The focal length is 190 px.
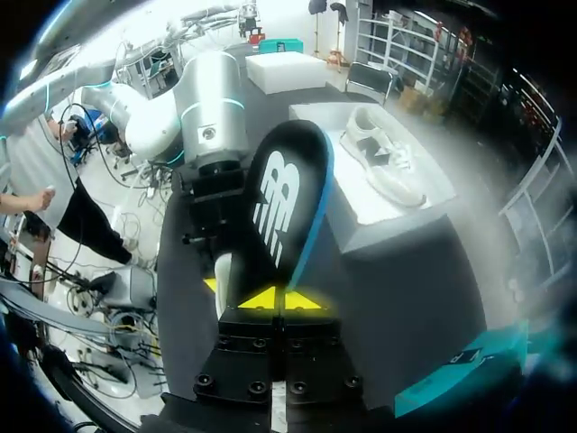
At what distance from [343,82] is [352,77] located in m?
2.102

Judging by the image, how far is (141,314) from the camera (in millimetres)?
776

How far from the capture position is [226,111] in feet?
0.694

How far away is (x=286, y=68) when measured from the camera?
2.081ft

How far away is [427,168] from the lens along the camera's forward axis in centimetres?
34.1

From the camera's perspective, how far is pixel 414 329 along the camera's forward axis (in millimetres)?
242

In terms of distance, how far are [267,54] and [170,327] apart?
49.06 inches

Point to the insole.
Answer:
[280, 208]

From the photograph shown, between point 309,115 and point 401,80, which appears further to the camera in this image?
point 401,80

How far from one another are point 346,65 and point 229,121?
4955mm

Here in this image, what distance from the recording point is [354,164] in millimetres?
449

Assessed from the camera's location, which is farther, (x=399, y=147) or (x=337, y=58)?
(x=337, y=58)

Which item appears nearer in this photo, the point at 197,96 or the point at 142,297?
the point at 197,96

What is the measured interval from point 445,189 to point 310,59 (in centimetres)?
81.8

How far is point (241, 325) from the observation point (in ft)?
0.244

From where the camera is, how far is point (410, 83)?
90.52 inches

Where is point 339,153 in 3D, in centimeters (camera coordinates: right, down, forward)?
(15.1, -16.9, 47.2)

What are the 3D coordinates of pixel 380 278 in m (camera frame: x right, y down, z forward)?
(0.179, 0.111, 0.303)
